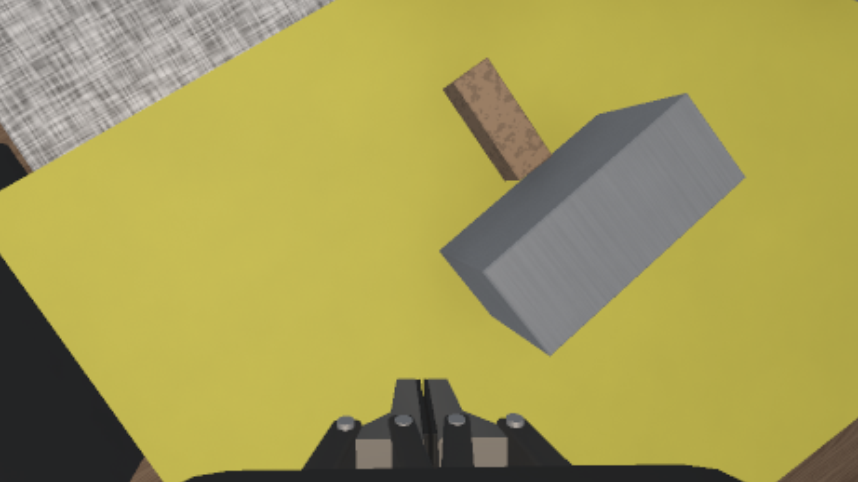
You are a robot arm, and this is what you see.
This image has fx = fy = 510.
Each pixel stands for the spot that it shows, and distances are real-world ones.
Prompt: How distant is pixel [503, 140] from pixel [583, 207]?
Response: About 6 centimeters.

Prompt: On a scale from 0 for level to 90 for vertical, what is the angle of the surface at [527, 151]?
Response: About 0°.

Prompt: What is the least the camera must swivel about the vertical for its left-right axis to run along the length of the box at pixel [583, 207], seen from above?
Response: About 39°.

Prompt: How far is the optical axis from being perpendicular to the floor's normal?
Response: About 75°.

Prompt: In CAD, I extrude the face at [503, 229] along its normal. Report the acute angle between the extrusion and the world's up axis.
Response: About 90°.

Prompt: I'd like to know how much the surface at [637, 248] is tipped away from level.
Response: About 0°.

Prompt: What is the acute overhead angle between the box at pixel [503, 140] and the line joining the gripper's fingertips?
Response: About 55°.

